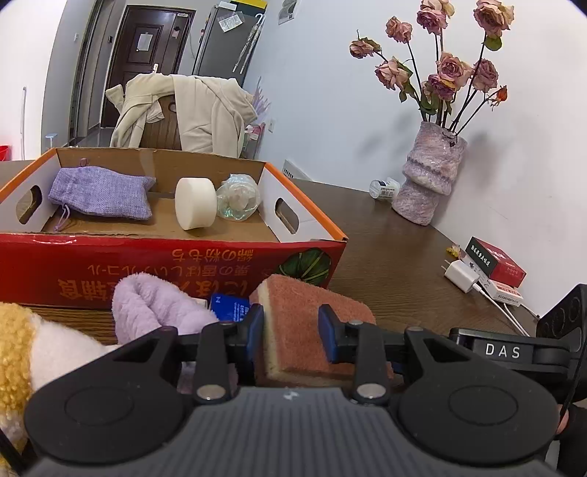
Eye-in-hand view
spatial distance the white foam disc at (194,203) to the lilac fluffy cloth at (153,304) (centimeters): 16.2
spatial distance the purple pouch at (98,192) to the blue packet at (231,306) (centimeters): 22.3
spatial distance the red carton at (495,260) to the white charger at (462,275) (centimeters): 8.8
spatial distance the point at (477,87) to the beige coat at (183,110) (centimeters): 90.5
spatial distance the point at (390,325) to the point at (421,270) (centimeters): 17.5
spatial distance the point at (160,66) to the point at (191,56) (centimeters): 50.8
the point at (101,106) depth from viewpoint (centimeters): 305.3
